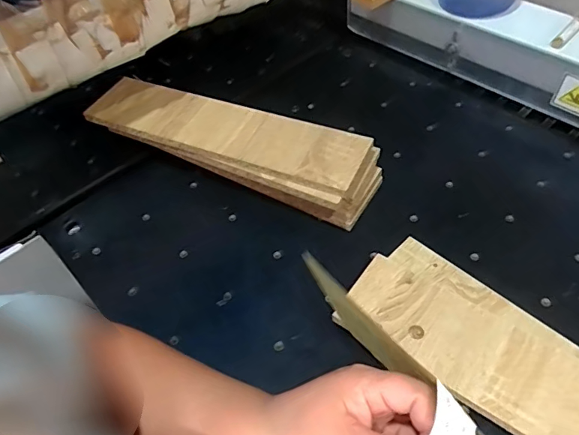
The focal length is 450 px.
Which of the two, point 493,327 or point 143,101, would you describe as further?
point 143,101

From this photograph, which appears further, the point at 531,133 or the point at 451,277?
the point at 531,133

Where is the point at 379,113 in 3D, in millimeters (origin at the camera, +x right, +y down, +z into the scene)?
(139, -159, 696)

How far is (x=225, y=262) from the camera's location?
53.9 cm

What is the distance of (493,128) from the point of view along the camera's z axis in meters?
0.652

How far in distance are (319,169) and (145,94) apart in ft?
0.954

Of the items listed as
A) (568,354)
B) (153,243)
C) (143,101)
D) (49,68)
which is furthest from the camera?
(143,101)

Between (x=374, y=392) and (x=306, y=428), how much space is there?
0.150 ft

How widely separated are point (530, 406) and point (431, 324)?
10.4 cm

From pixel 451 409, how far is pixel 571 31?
0.557m

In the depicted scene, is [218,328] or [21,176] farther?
[21,176]

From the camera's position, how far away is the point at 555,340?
433 mm

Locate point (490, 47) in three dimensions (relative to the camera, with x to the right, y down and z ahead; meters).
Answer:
(0.287, -0.242, 0.647)

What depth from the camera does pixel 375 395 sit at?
272mm

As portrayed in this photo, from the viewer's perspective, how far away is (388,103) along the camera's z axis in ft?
2.329

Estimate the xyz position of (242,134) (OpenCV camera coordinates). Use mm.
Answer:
(-59, -104, 568)

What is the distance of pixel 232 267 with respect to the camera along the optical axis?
0.532 m

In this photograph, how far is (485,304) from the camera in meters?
0.461

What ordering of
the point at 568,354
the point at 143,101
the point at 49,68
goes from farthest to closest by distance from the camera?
the point at 143,101 > the point at 49,68 > the point at 568,354

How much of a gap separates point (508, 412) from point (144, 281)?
15.41 inches

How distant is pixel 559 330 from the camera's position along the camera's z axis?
45.4cm

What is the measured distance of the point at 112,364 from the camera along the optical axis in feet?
1.069

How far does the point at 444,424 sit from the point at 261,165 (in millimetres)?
357
